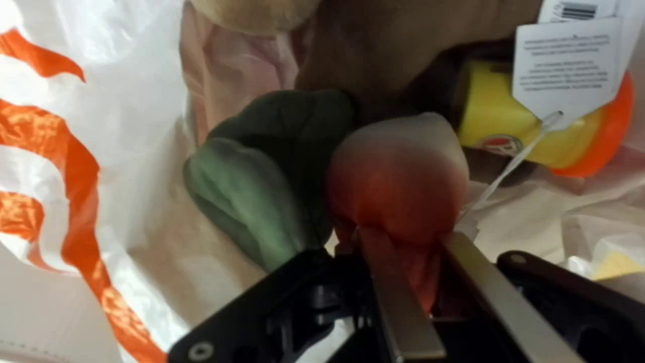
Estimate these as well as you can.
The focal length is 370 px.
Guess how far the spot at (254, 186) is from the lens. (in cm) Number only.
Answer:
13.6
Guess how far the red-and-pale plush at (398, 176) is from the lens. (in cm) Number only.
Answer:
12.7
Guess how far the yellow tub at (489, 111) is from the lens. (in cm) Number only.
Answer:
16.3
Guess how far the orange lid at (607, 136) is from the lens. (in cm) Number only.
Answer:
15.6
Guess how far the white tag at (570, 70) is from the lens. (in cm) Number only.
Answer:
15.2
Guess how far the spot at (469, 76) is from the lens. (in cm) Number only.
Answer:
16.5
